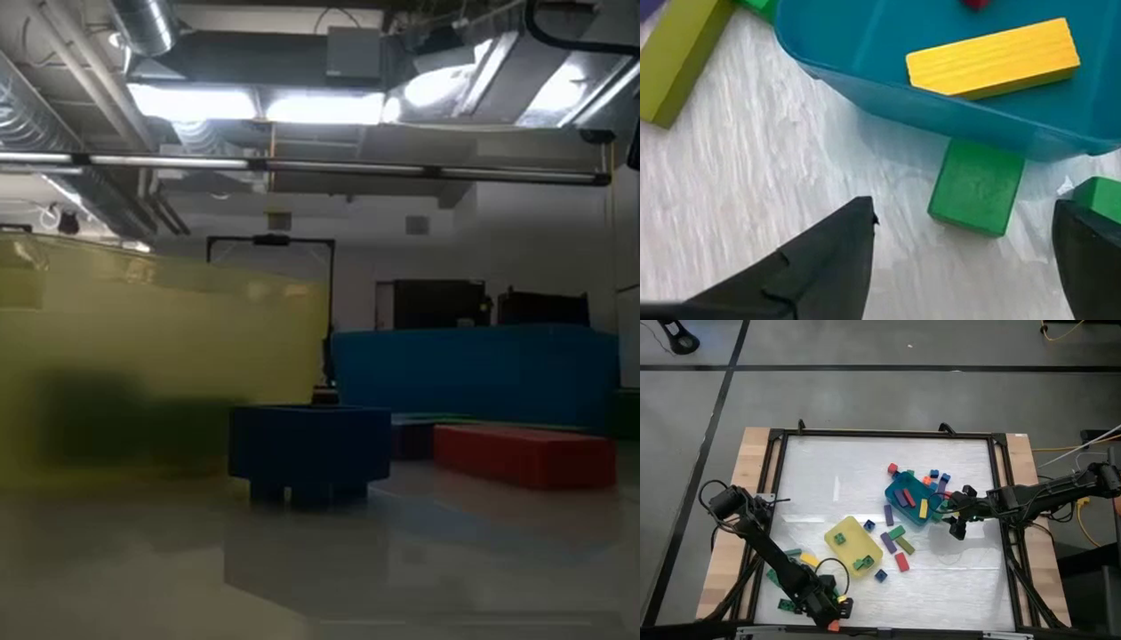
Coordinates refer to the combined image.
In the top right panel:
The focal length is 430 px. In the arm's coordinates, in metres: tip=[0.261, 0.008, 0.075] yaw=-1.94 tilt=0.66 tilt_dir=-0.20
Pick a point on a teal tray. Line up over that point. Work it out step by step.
Teal tray: at (885, 18)
Spot straight below the gripper: (973, 243)
Error right in the image ≈ -0.040 m
Error up in the image ≈ 0.109 m
Image right, in the arm's axes = (cos(yaw), sin(yaw)) = (cos(-1.94), sin(-1.94)) = (-0.361, -0.933)
Image up, in the arm's axes = (-sin(yaw), cos(yaw)) = (0.933, -0.361)
Move = error right × image right + error up × image up = -0.040 × (-0.361, -0.933) + 0.109 × (0.933, -0.361) = (0.116, -0.002) m
New position = tip + move = (0.261, 0.008) + (0.116, -0.002) = (0.377, 0.006) m
Length of the move = √(0.116² + (-0.002)²) = 0.116 m
Already lined up (within 0.02 m)? 0.116 ≥ 0.02, so no
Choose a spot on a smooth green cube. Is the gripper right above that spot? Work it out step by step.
Smooth green cube: at (979, 184)
Spot straight below the gripper: (973, 243)
Error right in the image ≈ 0.003 m
Error up in the image ≈ 0.020 m
Image right, in the arm's axes = (cos(yaw), sin(yaw)) = (cos(-1.94), sin(-1.94)) = (-0.361, -0.933)
Image up, in the arm's axes = (-sin(yaw), cos(yaw)) = (0.933, -0.361)
Move = error right × image right + error up × image up = 0.003 × (-0.361, -0.933) + 0.020 × (0.933, -0.361) = (0.018, -0.010) m
New position = tip + move = (0.261, 0.008) + (0.018, -0.010) = (0.279, -0.002) m
Length of the move = √(0.018² + (-0.010)²) = 0.021 m
Lined up (within 0.02 m)? 0.021 ≥ 0.02, so no
